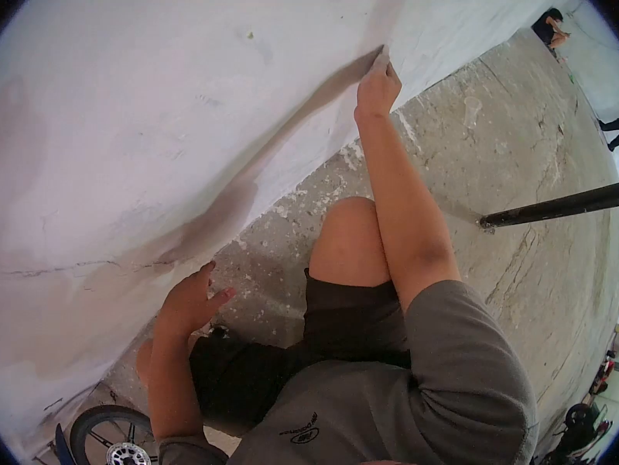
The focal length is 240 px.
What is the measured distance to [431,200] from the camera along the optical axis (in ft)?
0.924

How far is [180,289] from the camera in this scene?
333mm

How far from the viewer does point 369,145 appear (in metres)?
0.315

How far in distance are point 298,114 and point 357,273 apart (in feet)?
0.844

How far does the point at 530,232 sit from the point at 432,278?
107.6cm

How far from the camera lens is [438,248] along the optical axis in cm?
26.2

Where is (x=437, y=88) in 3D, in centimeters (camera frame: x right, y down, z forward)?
(56.9, -64.2, 81.1)

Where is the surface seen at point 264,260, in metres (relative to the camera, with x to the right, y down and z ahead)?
(-0.139, 0.086, 0.733)

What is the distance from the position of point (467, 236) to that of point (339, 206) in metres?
0.717

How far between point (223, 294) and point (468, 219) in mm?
887

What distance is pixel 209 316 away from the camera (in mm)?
340

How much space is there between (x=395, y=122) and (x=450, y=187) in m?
0.326

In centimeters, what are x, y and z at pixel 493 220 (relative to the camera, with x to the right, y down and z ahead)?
(68.5, -4.9, 69.5)

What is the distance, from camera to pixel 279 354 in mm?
474

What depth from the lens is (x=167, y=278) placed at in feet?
1.627

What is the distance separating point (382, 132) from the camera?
29.6cm

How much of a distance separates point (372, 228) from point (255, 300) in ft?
1.701

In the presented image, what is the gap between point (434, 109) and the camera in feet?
2.697
